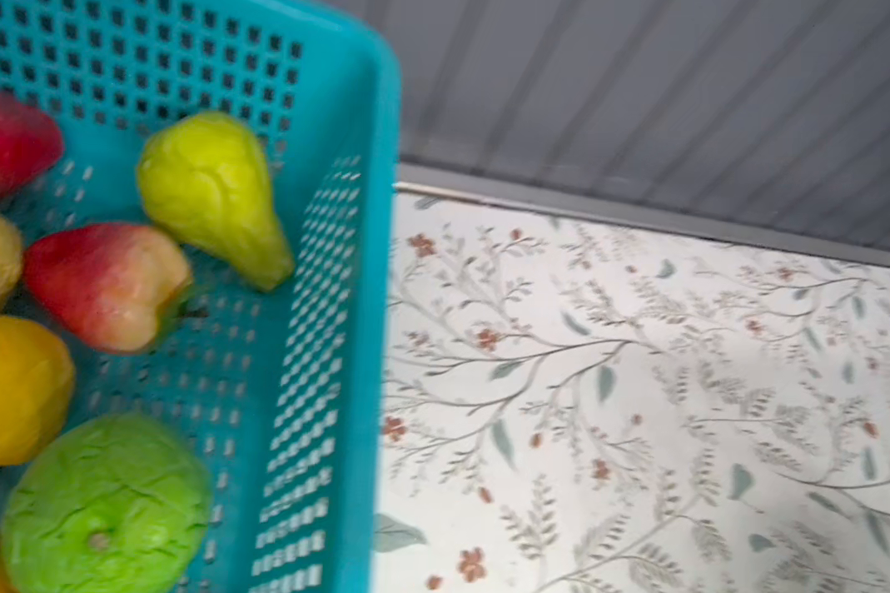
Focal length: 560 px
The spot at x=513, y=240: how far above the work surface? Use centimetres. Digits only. 0.0
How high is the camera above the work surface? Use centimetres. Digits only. 29.2
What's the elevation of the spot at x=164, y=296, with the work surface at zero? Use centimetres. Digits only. 4.2
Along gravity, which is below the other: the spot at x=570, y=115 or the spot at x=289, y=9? spot at x=570, y=115
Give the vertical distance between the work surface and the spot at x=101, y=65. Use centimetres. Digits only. 4.1
